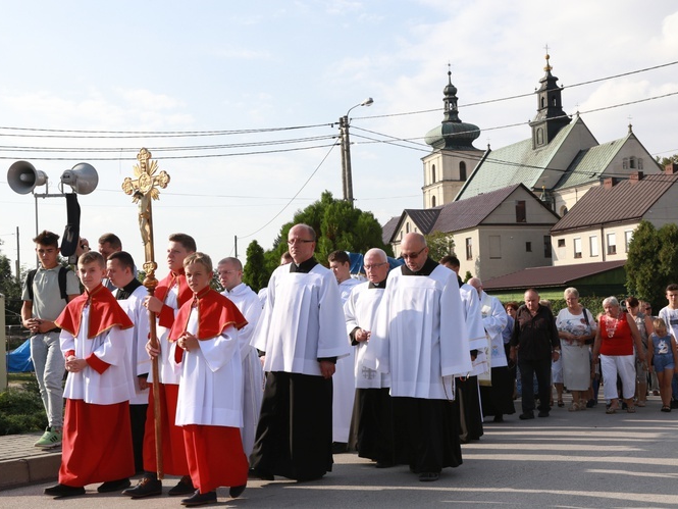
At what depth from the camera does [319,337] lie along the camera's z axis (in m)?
8.01

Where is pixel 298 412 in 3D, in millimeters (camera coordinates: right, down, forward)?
(-362, 1406, 7772)

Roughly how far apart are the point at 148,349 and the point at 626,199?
59.2 metres

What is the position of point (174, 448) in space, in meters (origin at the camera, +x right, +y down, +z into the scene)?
(-1.41, 1.67, 7.53)

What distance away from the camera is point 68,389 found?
25.4 feet

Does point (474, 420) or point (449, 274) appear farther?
point (474, 420)

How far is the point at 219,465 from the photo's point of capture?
6987 millimetres

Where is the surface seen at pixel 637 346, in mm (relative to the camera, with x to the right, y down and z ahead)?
(4673, 1436, 13589)

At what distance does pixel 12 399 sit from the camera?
12.6 metres

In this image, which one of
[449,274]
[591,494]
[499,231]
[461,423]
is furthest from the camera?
[499,231]

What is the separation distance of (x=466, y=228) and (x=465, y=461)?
2626 inches

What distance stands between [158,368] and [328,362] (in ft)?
4.98

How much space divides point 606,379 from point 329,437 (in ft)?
21.8

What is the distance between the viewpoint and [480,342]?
35.0 feet

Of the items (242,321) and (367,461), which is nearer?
(242,321)

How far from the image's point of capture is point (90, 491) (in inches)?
309

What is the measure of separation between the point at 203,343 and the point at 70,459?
1.63 m

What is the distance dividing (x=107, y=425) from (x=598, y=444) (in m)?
5.44

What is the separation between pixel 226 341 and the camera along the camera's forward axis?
23.4 feet

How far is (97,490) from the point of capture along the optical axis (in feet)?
25.6

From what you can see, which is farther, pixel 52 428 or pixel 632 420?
pixel 632 420

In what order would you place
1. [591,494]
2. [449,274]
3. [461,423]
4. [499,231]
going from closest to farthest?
[591,494] → [449,274] → [461,423] → [499,231]

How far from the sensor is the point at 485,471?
818 cm
